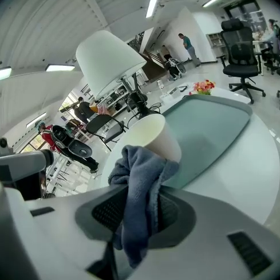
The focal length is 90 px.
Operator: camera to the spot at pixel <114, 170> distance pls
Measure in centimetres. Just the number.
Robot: 11.2
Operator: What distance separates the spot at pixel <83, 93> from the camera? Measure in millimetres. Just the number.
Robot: 3768
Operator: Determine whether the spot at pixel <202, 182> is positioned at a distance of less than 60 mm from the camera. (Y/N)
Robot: N
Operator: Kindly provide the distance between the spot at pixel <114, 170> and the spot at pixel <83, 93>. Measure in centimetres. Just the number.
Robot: 534.3
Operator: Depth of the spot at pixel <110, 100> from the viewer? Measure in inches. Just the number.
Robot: 136.8
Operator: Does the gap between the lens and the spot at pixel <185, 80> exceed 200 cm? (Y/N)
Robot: Y
